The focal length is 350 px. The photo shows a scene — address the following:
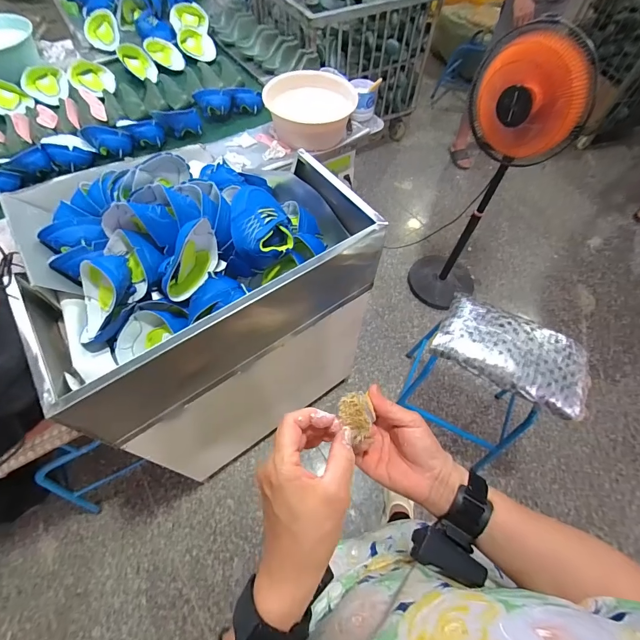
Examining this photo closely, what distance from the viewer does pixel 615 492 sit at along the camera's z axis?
4.519 feet

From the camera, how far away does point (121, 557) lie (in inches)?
47.98

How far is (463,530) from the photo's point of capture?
356mm

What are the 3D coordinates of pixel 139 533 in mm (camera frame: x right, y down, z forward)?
(-646, 764, 1254)

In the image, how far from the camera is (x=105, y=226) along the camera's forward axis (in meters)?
0.76

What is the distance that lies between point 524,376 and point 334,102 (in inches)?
41.73

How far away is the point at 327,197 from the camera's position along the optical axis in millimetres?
903

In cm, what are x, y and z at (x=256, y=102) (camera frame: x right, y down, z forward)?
(-24.8, -84.6, 135.8)

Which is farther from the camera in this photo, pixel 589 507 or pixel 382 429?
pixel 589 507

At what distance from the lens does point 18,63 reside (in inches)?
58.88

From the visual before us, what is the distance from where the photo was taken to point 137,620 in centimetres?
112.9

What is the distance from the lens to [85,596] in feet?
3.83

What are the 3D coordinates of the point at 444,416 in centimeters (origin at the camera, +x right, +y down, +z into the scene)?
(53.5, 41.3, 150.5)

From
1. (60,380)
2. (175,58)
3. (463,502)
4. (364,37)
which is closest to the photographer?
(463,502)

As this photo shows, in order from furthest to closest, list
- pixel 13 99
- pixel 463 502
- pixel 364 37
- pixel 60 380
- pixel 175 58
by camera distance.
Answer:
pixel 364 37
pixel 175 58
pixel 13 99
pixel 60 380
pixel 463 502

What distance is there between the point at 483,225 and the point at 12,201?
83.76 inches

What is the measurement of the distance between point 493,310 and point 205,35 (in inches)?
69.51

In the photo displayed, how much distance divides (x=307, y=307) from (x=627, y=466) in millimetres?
1455

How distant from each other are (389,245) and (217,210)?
1455mm

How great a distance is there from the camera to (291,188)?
96.9 centimetres

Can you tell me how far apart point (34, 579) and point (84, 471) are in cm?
34.4

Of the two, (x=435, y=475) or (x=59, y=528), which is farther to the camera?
(x=59, y=528)

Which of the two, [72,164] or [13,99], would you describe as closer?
[72,164]
